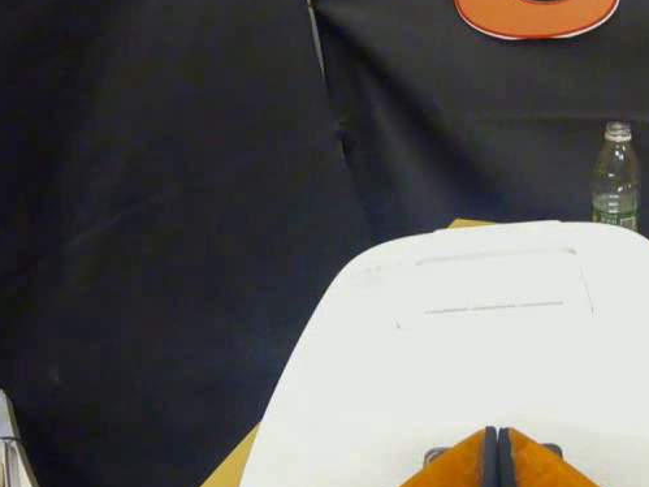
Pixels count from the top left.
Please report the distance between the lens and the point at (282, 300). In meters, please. 0.830
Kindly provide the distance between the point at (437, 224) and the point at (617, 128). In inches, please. 17.9
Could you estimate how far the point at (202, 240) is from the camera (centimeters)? 72.9
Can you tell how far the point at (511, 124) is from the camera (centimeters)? 59.8
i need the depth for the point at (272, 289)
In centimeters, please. 81.6
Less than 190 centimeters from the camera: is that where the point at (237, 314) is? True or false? true
